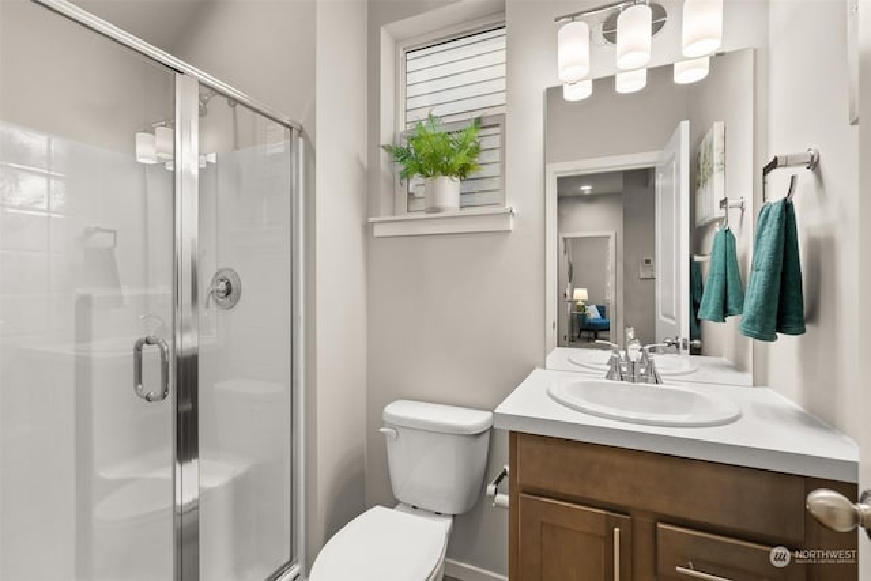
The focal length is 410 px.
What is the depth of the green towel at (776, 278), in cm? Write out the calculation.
Endpoints: (772, 201), (772, 341)
Physical size ≈ 35.4 cm
Apparent size = 341 - 201 = 140 px
Depth = focal length * physical size / apparent size = 410 * 35.4 / 140 = 103.7 cm
